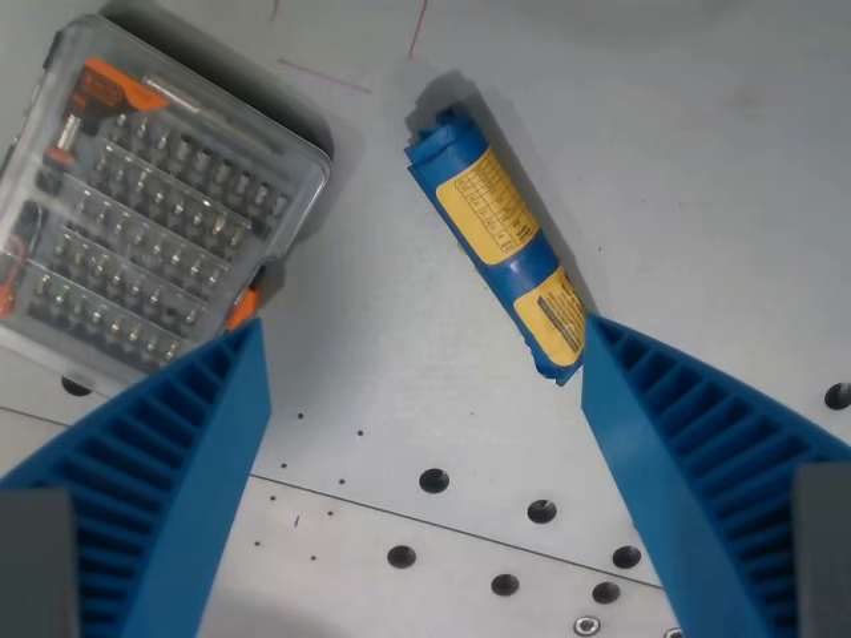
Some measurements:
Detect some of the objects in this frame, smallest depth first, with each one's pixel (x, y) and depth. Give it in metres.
- blue cylindrical package: [452, 161]; 0.372 m
- clear plastic screwdriver bit case: [140, 198]; 0.393 m

